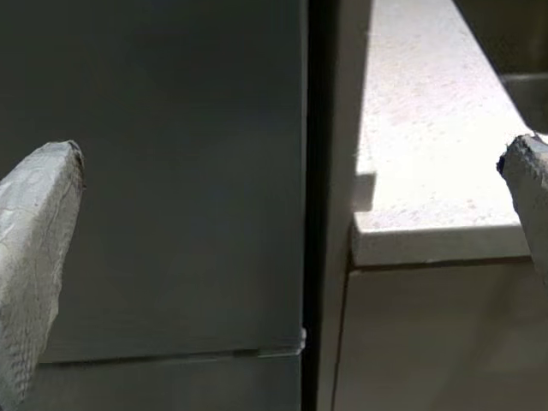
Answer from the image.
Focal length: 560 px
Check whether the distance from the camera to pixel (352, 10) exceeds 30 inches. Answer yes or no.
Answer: No
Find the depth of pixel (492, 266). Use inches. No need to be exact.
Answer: About 17 inches
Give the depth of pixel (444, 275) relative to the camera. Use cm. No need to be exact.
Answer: About 45 centimetres
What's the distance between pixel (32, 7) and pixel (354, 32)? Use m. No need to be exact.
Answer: About 0.17 metres
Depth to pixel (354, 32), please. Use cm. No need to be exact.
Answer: About 30 centimetres
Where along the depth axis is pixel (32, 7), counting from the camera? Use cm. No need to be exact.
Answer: About 19 centimetres
